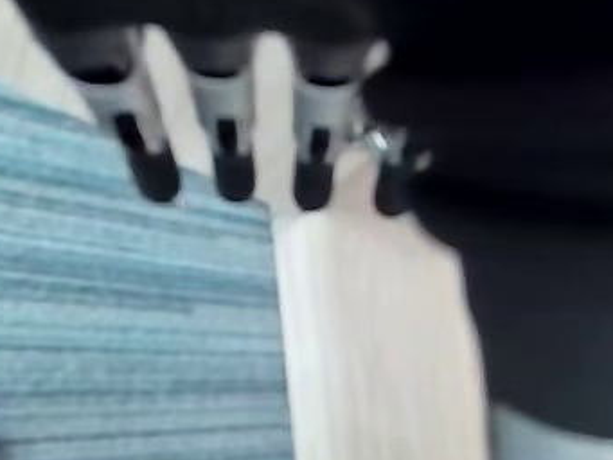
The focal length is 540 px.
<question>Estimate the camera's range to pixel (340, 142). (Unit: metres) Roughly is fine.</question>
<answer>approximately 0.13 metres</answer>
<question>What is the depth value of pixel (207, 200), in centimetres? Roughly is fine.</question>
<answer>approximately 48 centimetres</answer>
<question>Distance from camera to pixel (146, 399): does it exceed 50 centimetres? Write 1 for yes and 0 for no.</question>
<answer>0</answer>
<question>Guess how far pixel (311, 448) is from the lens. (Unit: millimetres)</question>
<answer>approximately 410 millimetres</answer>
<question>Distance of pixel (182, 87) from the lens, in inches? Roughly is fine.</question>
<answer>approximately 13 inches</answer>
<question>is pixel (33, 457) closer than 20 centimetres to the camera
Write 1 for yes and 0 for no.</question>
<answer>0</answer>
